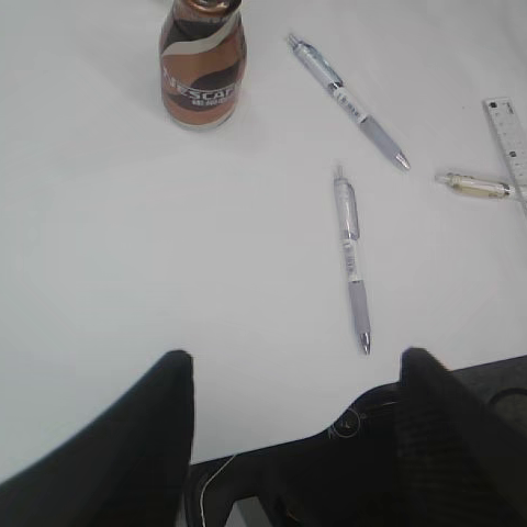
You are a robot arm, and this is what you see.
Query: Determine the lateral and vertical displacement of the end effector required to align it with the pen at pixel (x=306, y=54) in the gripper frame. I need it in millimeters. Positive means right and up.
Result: 11, 60
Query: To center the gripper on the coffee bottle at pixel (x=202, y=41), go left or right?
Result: left
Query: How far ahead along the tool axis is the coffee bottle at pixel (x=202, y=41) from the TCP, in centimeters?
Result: 23.6
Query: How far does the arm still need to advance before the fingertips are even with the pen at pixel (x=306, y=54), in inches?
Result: 14.7
